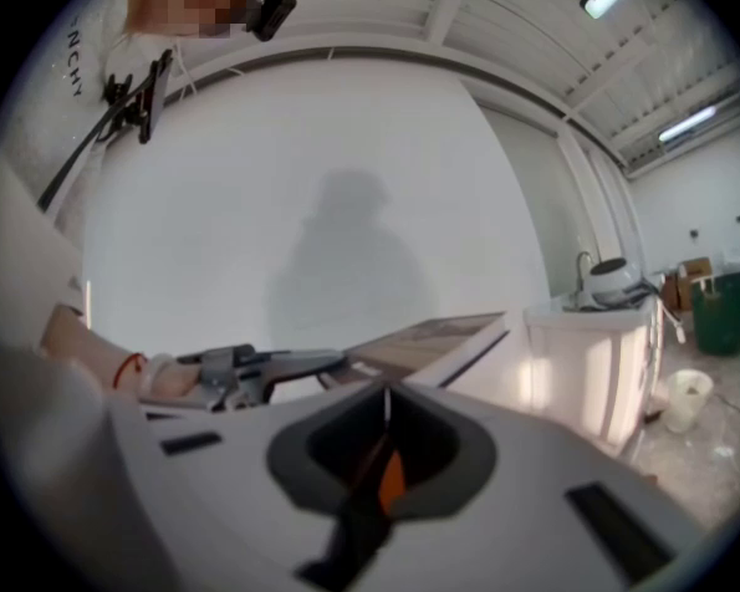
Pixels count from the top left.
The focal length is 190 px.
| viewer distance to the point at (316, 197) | 67.8 centimeters |
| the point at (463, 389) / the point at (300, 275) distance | 77.7 centimeters |
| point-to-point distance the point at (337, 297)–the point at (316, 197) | 40.9 centimeters |
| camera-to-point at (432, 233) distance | 71.0 centimeters |
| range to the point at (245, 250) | 63.8 centimeters |
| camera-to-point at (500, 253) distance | 73.8 centimeters |
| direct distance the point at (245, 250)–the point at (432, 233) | 73.6 centimeters |
